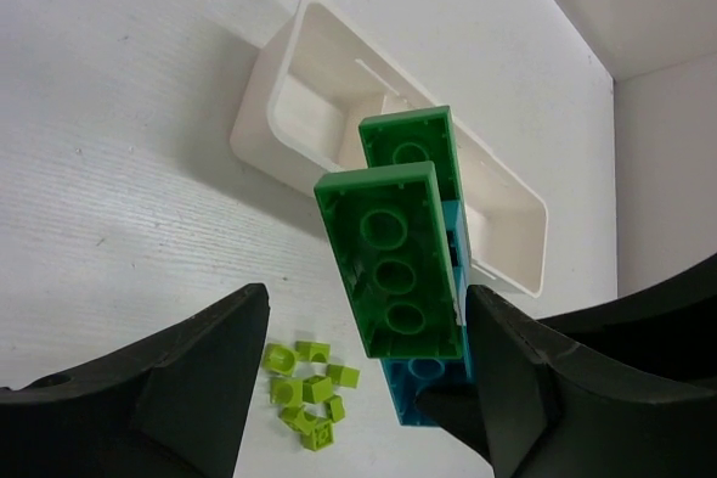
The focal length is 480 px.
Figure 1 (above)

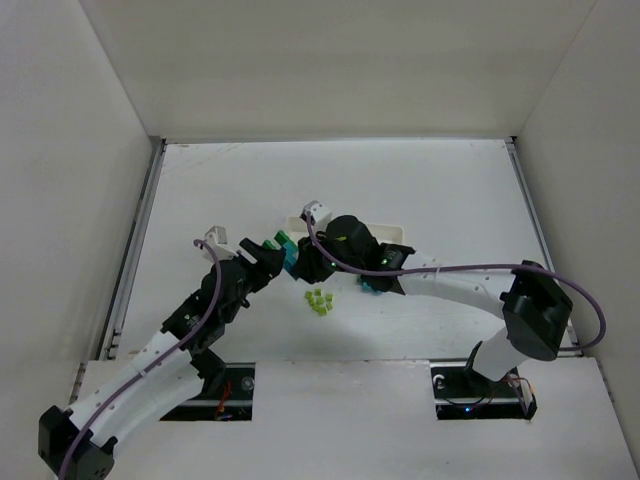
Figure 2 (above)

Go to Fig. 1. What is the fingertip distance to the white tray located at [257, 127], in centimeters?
13.9 cm
